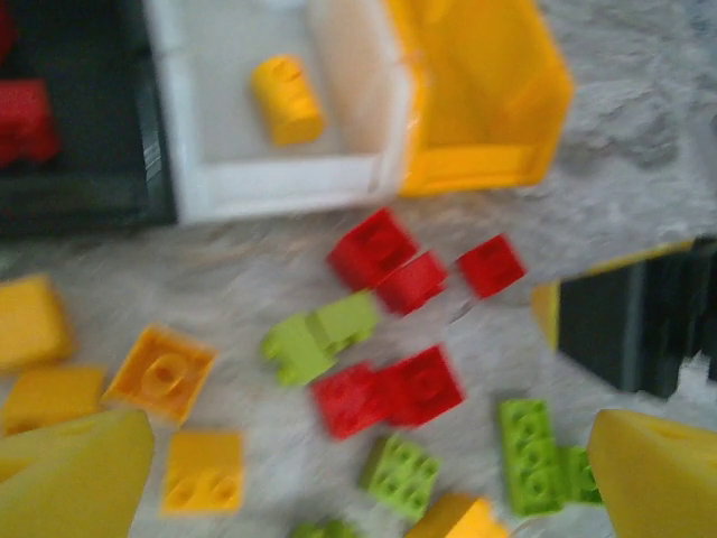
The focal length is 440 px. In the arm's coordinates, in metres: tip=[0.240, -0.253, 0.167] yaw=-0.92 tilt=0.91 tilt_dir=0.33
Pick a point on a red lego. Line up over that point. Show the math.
Red lego: at (491, 266)
Where the gripper would land: (261, 445)
Gap right in the picture ≈ 0.132 m
Gap up in the picture ≈ 0.108 m
Picture right, in the arm's axes = (cos(yaw), sin(yaw)) = (cos(-0.92), sin(-0.92)) = (0.606, -0.796)
Picture up, in the arm's axes = (-sin(yaw), cos(yaw)) = (0.796, 0.606)
Move = gap right · picture right + gap up · picture up = 0.132 · (0.606, -0.796) + 0.108 · (0.796, 0.606) = (0.166, -0.040) m
Target = tip + move = (0.240, -0.253) + (0.166, -0.040) = (0.406, -0.293) m
Distance to move = √(0.166² + (-0.040)²) = 0.171 m
Lined up before moving (within 0.02 m)? 0.171 ≥ 0.02, so no
